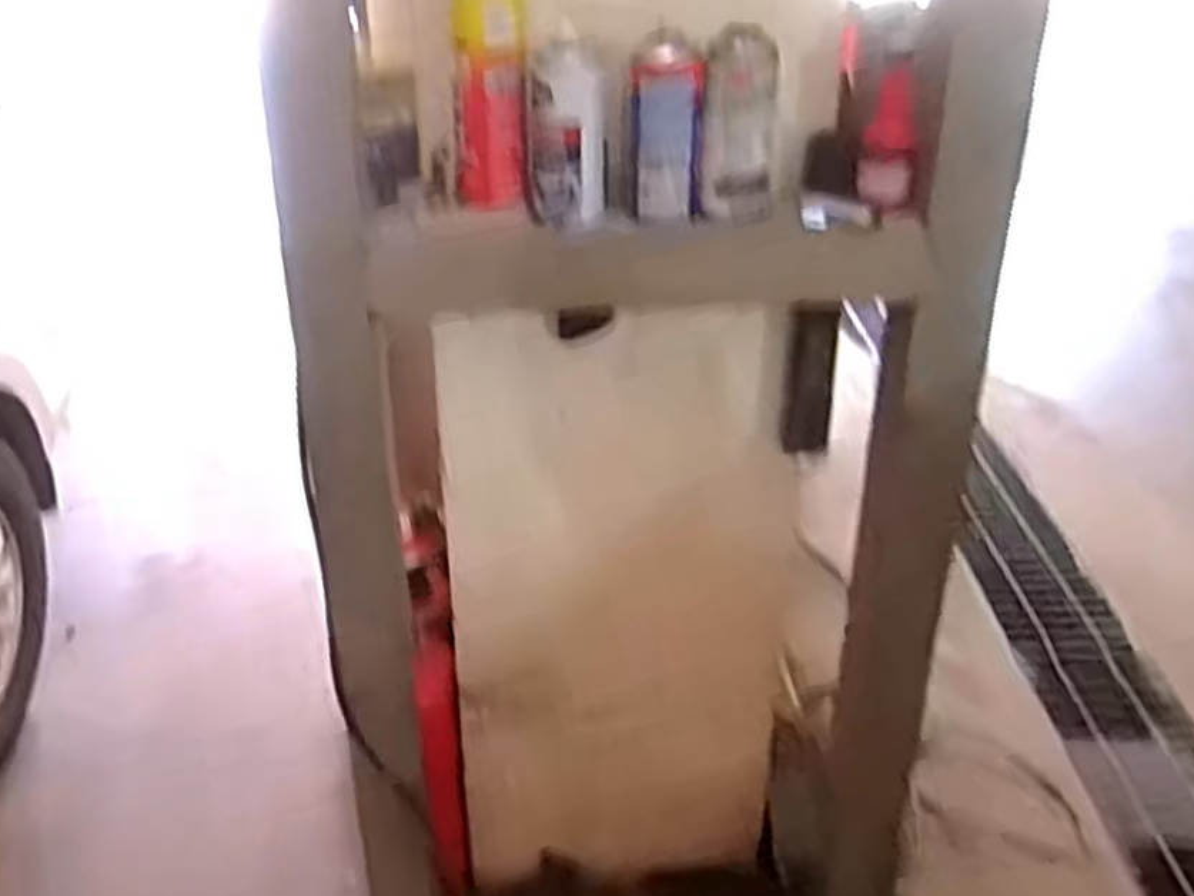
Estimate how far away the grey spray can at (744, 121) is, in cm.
100.2
